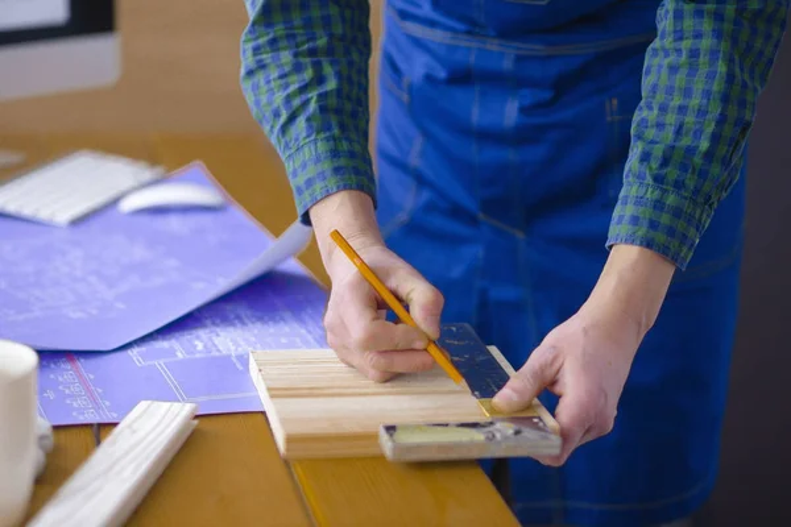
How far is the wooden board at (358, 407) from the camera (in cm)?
153.2
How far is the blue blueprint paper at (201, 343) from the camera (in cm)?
164.9
